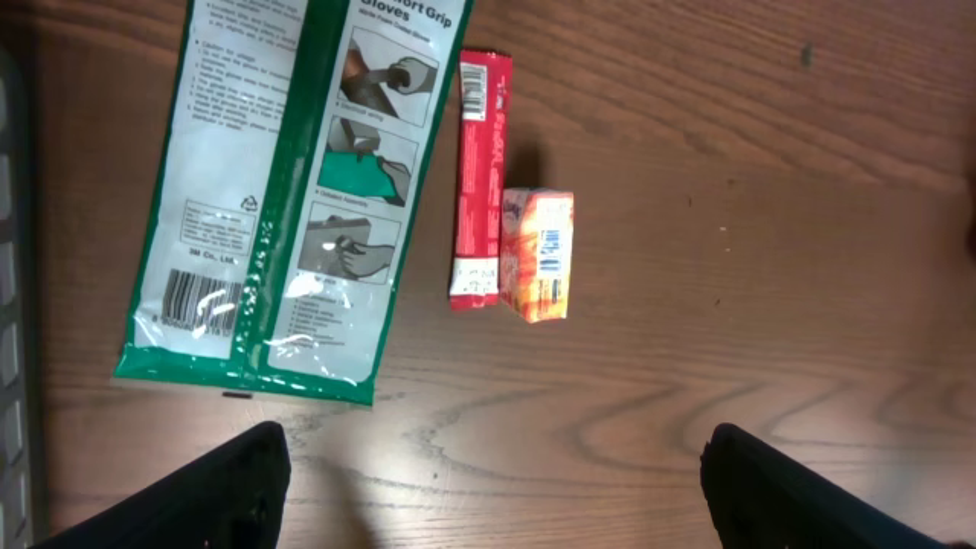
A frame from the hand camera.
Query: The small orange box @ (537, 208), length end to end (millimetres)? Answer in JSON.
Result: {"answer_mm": 75}
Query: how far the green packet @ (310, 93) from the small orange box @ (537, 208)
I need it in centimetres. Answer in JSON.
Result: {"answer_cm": 13.5}
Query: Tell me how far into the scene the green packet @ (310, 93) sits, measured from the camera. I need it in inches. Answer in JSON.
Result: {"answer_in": 10.2}
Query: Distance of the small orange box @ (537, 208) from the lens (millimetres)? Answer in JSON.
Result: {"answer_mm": 272}
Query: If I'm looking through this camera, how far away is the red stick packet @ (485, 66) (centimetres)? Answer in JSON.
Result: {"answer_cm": 29.3}
